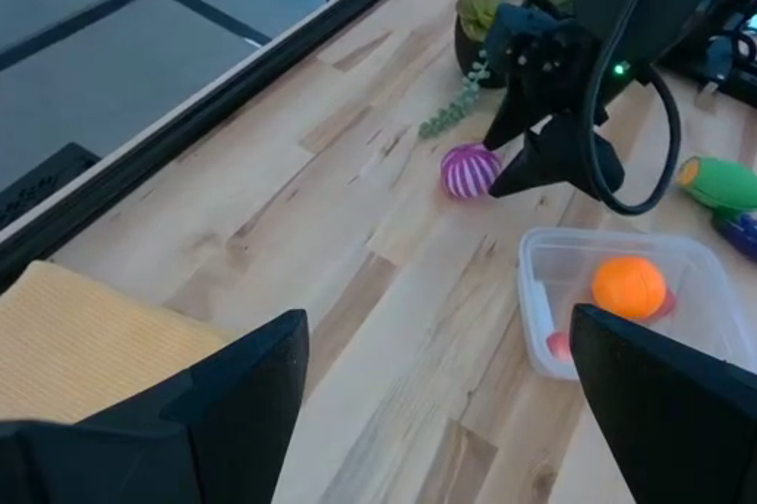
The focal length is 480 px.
Q: Is the gap between the fingertips and the toy orange @ (628, 284) smaller than 64 cm?
A. Yes
B. No
A: A
Q: From the wrist camera view, how far is the ball @ (469, 161) from the fingertips?
A. 33.7 cm
B. 73.9 cm
A: A
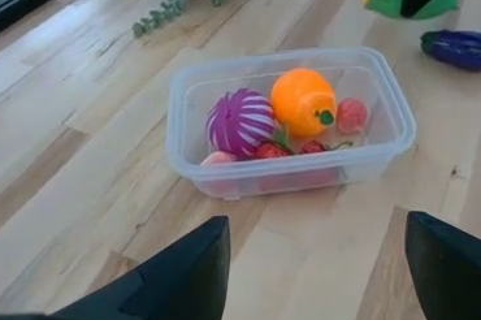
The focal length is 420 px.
Q: Is the gap between the fingertips and the pink fruit @ (352, 111) smaller than 62 cm?
A. No
B. Yes
A: B
Q: From the wrist camera view, how far is the tupperware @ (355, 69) from the fingertips?
A. 18.4 cm
B. 27.1 cm
A: B
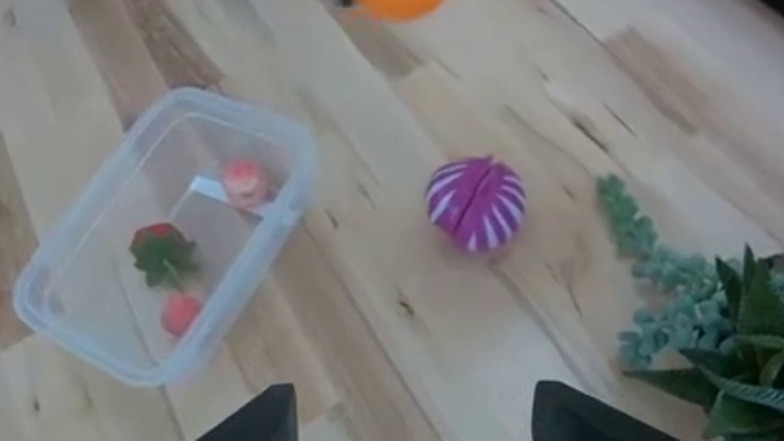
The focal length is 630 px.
Q: Is the gap between the fingertips and the purple striped ball smaller than 30 cm?
A. Yes
B. No
A: A
